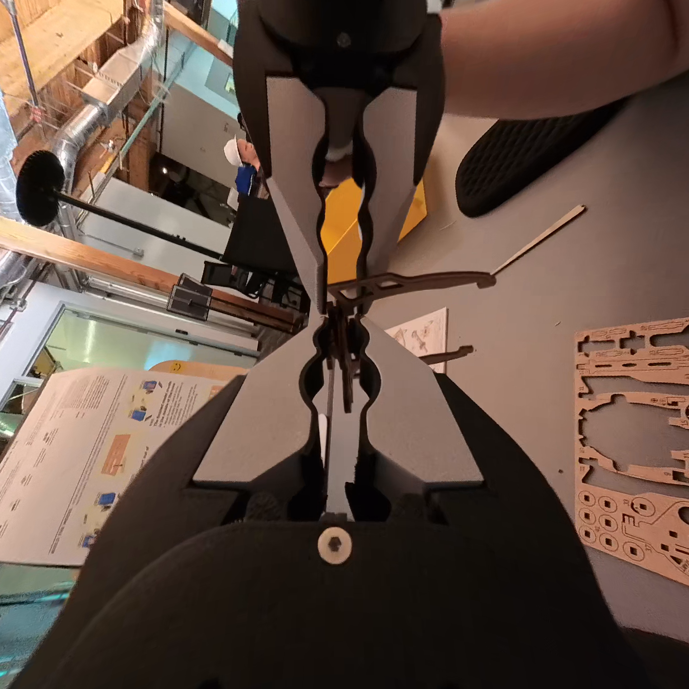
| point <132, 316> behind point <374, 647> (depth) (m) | 3.73 |
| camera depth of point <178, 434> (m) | 0.08 |
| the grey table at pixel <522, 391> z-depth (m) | 0.28 |
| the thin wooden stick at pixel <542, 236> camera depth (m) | 0.30 |
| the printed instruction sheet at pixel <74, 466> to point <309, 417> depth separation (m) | 0.36 |
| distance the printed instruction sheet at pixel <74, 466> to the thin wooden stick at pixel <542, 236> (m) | 0.70 |
